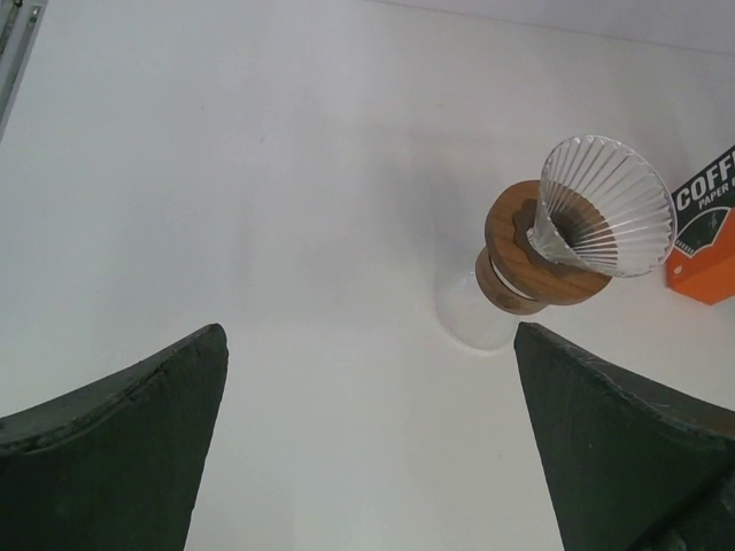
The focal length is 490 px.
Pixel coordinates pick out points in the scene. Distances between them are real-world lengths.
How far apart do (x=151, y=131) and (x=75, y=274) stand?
167mm

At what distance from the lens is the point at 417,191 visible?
0.530 meters

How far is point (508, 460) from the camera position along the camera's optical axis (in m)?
0.421

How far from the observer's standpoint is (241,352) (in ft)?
1.379

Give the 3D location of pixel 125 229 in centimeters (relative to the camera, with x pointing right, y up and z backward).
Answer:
(-21.9, 4.2, -45.1)

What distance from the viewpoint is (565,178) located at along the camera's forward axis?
0.334 meters

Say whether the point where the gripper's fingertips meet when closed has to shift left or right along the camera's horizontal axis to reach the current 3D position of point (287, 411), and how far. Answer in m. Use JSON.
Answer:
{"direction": "left", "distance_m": 0.067}

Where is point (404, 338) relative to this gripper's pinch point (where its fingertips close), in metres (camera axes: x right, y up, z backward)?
(0.033, -0.039, -0.304)

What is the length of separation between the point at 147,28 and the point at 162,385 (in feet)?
1.928

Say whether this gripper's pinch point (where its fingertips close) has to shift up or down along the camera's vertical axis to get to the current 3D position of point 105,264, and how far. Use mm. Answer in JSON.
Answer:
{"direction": "up", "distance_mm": 28}

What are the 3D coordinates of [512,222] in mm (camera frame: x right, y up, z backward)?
(104, 38, -352)

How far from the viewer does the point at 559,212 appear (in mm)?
357

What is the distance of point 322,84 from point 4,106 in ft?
1.070

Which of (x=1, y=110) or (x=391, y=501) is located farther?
(x=1, y=110)

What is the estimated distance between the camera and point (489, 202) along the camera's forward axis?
1.778 ft

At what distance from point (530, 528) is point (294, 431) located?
0.210 m

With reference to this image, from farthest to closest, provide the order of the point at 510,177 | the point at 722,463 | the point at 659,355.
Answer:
1. the point at 510,177
2. the point at 659,355
3. the point at 722,463

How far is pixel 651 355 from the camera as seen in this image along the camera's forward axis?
0.495 m

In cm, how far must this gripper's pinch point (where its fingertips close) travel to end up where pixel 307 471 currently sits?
28.0

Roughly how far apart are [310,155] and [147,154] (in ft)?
0.528

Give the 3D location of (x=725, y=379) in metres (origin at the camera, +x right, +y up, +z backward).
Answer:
(0.370, -0.108, -0.498)

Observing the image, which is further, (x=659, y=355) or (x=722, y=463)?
(x=659, y=355)

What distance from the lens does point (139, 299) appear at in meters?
0.425

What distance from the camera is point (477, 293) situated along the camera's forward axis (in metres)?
0.475

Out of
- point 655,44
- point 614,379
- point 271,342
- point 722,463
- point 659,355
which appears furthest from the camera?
point 655,44

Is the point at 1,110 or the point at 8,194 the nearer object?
the point at 8,194

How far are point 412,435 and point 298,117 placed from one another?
1.163ft
